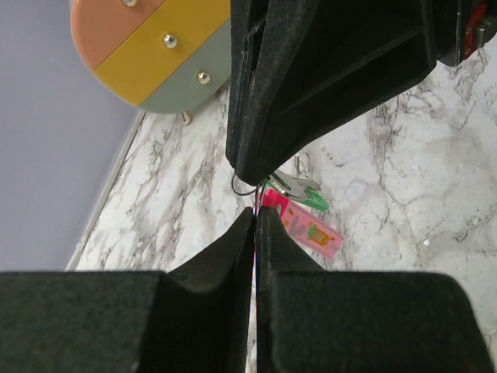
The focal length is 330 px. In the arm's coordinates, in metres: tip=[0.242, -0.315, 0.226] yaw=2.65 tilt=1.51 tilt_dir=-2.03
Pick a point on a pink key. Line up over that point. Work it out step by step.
Pink key: pixel (310, 230)
Where the gripper would land: (384, 312)
Offset right in the image ≈ 0.007 m, after correcting for the viewing angle (in raw pixels, the point is left of the landing spot)
Offset up in the image ≈ 0.007 m
Image right, in the arm's axes = (cos(yaw), sin(yaw)) = (cos(2.65), sin(2.65)) = (-0.882, 0.472)
Image up, in the arm's axes = (-sin(yaw), cos(yaw)) = (-0.472, -0.882)
Move = offset right × image right + offset up × image up = 0.007 × (-0.882, 0.472) + 0.007 × (-0.472, -0.882) = (-0.009, -0.003) m
New position = tip + move = (0.242, -0.315) + (-0.009, -0.003) = (0.233, -0.318) m
Length of the move = √((-0.009)² + (-0.003)²) = 0.009 m
Lined up before the move (within 0.02 m)? 0.009 < 0.02, so yes
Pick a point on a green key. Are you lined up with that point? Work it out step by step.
Green key: pixel (303, 195)
Where the gripper would land: (384, 312)
Offset right in the image ≈ 0.013 m, after correcting for the viewing angle (in raw pixels, the point is left of the landing spot)
Offset up in the image ≈ 0.017 m
Image right, in the arm's axes = (cos(yaw), sin(yaw)) = (cos(2.65), sin(2.65)) = (-0.882, 0.472)
Image up, in the arm's axes = (-sin(yaw), cos(yaw)) = (-0.472, -0.882)
Move = offset right × image right + offset up × image up = 0.013 × (-0.882, 0.472) + 0.017 × (-0.472, -0.882) = (-0.019, -0.009) m
New position = tip + move = (0.242, -0.315) + (-0.019, -0.009) = (0.223, -0.324) m
Length of the move = √((-0.019)² + (-0.009)²) = 0.021 m
Lined up (within 0.02 m)? 0.021 ≥ 0.02, so no
